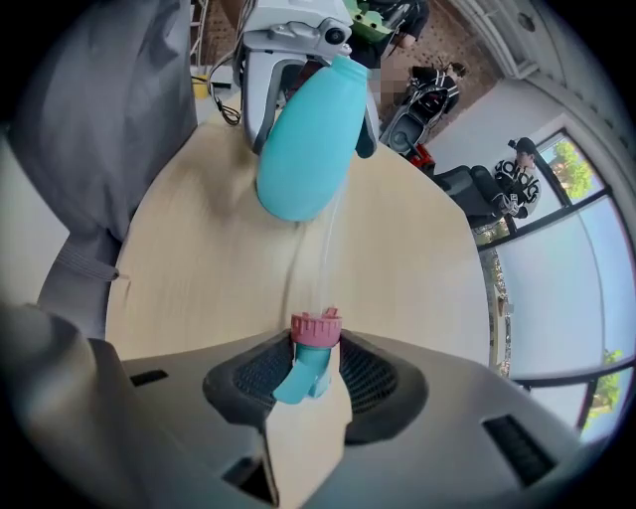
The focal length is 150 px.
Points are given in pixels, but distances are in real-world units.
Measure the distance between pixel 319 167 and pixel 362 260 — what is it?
14.7 centimetres

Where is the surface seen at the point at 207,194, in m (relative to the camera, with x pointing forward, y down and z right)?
(0.156, -0.078, -0.137)

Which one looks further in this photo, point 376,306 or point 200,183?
point 376,306

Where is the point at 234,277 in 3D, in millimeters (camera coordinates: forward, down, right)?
(146, 23, -87)

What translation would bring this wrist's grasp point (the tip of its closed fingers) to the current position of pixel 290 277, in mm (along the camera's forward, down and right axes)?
(65, -28, -23)

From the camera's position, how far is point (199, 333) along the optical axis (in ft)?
0.376

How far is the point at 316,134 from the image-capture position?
0.098 m

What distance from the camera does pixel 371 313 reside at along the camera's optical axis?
200mm

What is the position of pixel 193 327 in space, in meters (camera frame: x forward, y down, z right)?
(0.114, 0.070, -0.120)

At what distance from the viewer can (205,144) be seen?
0.166 meters

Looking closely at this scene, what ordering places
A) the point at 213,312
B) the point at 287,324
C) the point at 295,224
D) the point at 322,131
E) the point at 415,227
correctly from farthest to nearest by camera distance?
the point at 415,227
the point at 295,224
the point at 287,324
the point at 213,312
the point at 322,131

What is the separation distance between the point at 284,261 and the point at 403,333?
0.223 metres

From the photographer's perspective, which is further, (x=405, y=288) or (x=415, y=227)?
(x=415, y=227)

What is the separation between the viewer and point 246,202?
0.575 feet

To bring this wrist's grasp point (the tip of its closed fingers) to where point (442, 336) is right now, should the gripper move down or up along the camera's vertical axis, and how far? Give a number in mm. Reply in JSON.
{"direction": "down", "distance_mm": 127}

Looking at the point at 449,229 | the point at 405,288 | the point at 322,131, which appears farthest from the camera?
the point at 449,229

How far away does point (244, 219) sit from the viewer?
0.169 meters

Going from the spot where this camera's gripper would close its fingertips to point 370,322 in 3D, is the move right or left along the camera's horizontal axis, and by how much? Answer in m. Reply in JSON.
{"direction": "right", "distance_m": 0.082}

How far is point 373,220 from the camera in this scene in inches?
10.12

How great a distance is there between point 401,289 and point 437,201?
1.404 feet

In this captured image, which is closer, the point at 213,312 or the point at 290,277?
the point at 213,312

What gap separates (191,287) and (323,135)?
0.604 feet

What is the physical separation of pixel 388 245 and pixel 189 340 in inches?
12.13

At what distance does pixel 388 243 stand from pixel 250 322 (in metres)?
0.245

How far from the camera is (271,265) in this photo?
167 millimetres

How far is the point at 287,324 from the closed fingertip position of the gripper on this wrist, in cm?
5.7

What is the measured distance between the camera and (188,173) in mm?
149
